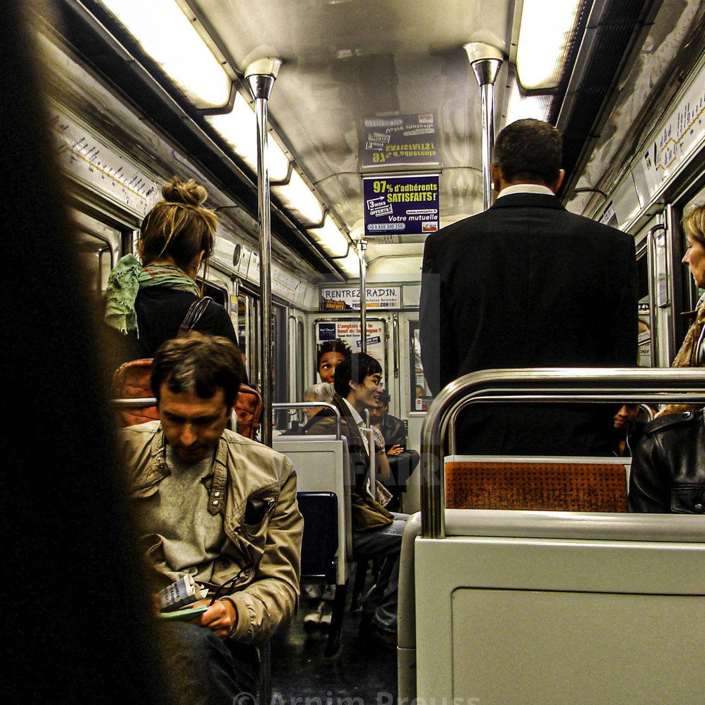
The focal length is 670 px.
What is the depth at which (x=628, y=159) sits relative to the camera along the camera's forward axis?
457cm

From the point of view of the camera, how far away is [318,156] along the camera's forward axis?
5.56m

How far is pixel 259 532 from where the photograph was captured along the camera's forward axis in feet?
5.13

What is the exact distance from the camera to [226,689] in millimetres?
1285

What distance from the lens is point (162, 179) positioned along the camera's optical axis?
14.3 ft

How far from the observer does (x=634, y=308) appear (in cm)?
159

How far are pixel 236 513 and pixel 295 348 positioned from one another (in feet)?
21.2

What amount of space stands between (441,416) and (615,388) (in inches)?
10.3

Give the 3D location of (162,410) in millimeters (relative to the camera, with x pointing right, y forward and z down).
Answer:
(-450, 1597, 139)

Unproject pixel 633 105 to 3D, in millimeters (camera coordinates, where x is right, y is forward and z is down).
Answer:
(1653, 3923, -1455)

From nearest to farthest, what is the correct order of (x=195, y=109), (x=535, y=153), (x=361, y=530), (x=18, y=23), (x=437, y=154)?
(x=18, y=23), (x=535, y=153), (x=361, y=530), (x=195, y=109), (x=437, y=154)

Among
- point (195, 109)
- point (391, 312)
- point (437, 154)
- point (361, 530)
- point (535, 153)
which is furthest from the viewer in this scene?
point (391, 312)

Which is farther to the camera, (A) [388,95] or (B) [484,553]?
(A) [388,95]

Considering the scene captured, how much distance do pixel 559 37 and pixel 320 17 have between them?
1.26 m

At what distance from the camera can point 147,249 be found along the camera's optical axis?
1880mm

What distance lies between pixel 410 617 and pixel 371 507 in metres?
2.29

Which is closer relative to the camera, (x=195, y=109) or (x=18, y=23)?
(x=18, y=23)

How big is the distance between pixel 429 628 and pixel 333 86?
4087mm

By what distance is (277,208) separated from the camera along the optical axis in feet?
20.4

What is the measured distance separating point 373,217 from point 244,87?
5.26 feet

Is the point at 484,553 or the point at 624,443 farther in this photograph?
the point at 624,443

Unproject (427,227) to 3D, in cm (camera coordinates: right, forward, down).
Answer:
(61, 539, -101)

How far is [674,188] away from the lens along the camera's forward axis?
3.66 meters
